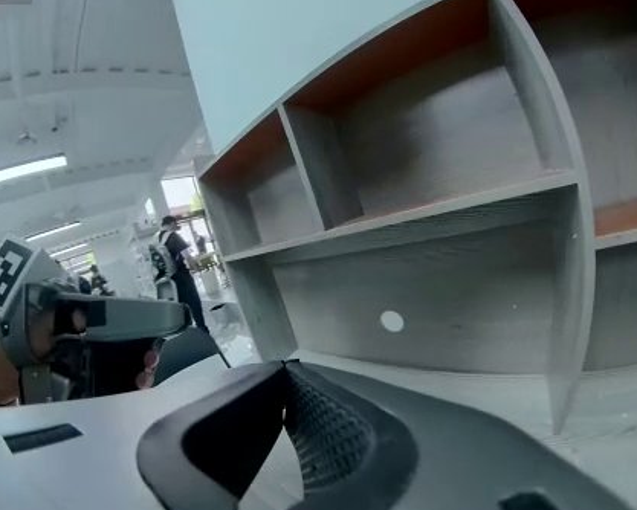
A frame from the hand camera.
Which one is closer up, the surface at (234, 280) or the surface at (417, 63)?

The surface at (417, 63)

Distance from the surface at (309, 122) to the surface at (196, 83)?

57.2 cm

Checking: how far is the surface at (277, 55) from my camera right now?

39.7 cm

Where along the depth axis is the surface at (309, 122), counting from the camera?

33.8 cm

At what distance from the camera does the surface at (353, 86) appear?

30.7 cm

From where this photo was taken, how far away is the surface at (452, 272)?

37.0 cm

